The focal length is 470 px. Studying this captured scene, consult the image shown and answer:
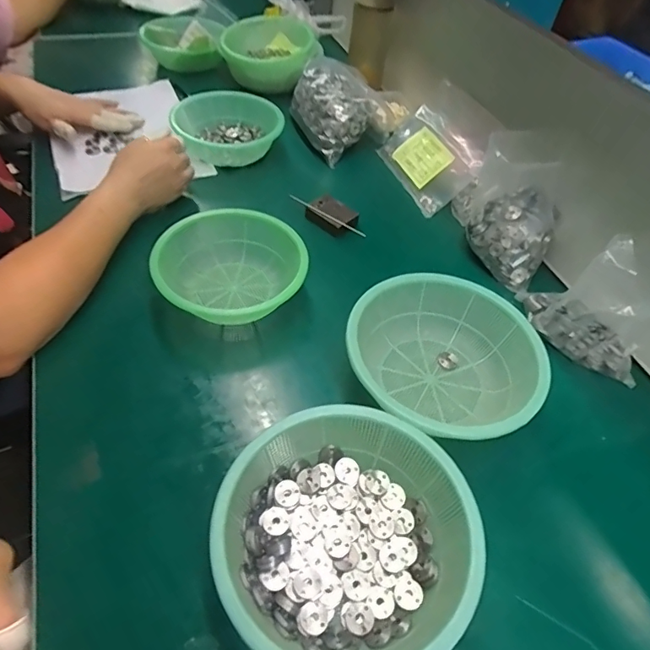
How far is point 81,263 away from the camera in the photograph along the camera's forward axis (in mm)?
517

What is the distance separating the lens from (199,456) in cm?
41.9

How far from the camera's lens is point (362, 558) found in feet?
1.222

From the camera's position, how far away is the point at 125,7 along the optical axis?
41.58 inches

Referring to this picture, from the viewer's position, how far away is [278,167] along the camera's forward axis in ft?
2.449

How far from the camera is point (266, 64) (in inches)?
34.68

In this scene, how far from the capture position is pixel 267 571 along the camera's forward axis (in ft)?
1.155

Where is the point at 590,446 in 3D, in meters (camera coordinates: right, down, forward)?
(0.260, 0.119, 0.463)

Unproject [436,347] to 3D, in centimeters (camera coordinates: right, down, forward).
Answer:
(12.4, 2.5, 52.9)

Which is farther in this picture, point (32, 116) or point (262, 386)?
point (32, 116)

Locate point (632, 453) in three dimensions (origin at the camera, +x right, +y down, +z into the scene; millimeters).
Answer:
(299, 125, 460)

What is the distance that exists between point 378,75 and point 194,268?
581 mm

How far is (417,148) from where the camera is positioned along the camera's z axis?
2.366 ft

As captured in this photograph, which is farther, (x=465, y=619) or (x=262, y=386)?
(x=262, y=386)

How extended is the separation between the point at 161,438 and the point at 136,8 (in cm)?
104.7

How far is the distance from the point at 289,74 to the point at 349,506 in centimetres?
81.4

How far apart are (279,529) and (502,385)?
27.1cm

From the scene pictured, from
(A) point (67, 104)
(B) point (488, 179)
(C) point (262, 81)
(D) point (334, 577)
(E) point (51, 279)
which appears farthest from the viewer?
(C) point (262, 81)

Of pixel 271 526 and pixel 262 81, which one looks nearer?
pixel 271 526

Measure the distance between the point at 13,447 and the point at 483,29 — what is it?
991 millimetres

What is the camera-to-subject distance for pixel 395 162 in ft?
2.422

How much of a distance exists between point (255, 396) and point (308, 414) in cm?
9.1

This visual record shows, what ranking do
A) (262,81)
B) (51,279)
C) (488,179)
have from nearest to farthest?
(51,279) < (488,179) < (262,81)
